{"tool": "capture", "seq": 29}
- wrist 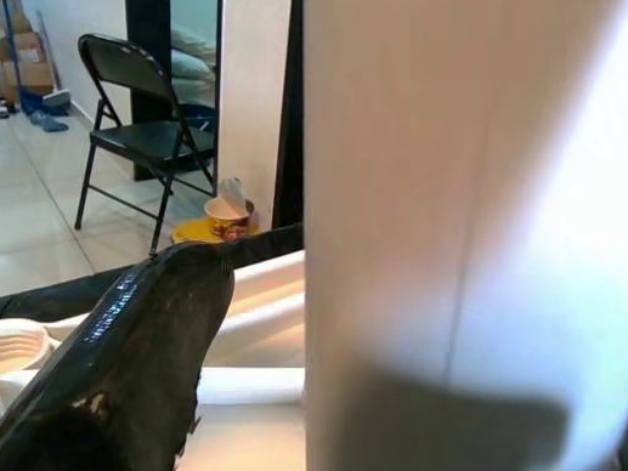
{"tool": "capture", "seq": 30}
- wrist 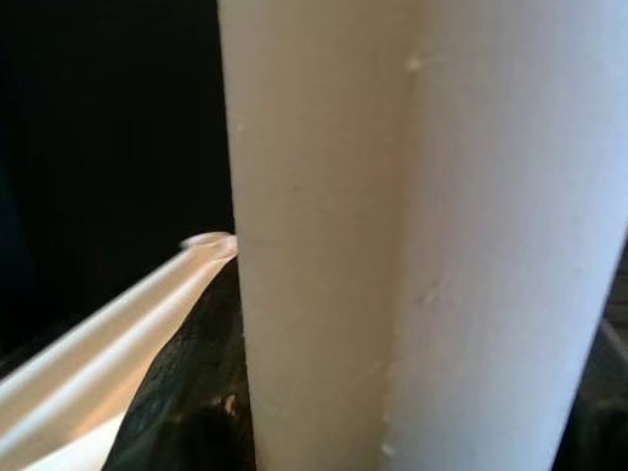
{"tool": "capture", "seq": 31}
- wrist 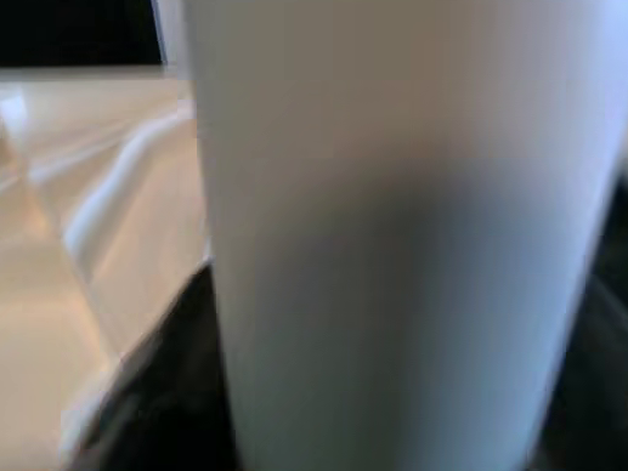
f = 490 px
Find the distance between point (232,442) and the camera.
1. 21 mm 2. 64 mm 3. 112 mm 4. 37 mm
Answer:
2.
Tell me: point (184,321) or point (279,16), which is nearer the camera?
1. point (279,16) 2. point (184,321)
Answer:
1.
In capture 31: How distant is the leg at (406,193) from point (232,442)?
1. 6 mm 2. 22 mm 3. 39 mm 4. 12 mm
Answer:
3.
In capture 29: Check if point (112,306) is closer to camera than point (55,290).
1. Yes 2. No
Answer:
1.
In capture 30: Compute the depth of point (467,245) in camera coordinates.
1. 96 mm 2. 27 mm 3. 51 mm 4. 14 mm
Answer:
3.
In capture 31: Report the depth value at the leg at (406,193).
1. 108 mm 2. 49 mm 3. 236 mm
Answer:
2.
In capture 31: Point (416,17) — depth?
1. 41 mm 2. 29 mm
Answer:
1.
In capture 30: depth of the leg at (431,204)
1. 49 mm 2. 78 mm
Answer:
1.
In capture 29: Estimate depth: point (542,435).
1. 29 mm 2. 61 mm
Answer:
2.
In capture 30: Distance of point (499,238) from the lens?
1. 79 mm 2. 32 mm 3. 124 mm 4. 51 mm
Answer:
4.
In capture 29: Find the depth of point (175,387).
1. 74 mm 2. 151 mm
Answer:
1.
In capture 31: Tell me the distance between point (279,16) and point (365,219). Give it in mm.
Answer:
21 mm
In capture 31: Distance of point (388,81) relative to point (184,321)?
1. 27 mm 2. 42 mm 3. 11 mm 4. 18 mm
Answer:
2.
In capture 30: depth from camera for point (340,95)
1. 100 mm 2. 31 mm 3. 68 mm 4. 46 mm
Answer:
4.
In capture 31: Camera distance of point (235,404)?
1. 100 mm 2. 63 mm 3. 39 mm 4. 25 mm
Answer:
2.
